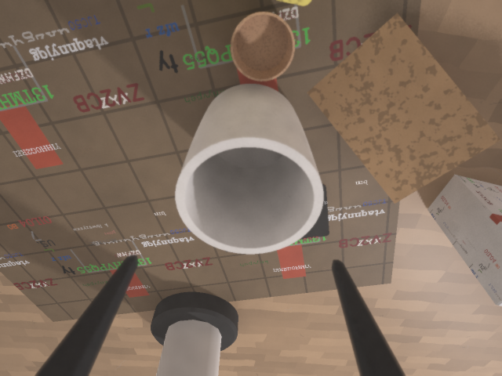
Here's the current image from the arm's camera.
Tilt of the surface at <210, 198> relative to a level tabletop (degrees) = 89
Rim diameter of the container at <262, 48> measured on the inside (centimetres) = 3.1
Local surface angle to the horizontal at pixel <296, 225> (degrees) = 89
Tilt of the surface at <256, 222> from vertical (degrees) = 1
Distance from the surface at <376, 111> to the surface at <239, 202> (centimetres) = 9.5
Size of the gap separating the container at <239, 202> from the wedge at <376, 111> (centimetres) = 1.2
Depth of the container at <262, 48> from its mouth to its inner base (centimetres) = 1.2
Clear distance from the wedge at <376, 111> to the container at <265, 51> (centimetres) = 2.5
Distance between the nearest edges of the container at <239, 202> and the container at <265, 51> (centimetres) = 0.5
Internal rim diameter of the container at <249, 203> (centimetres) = 5.9
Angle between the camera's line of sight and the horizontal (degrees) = 54
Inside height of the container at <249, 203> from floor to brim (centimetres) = 7.3
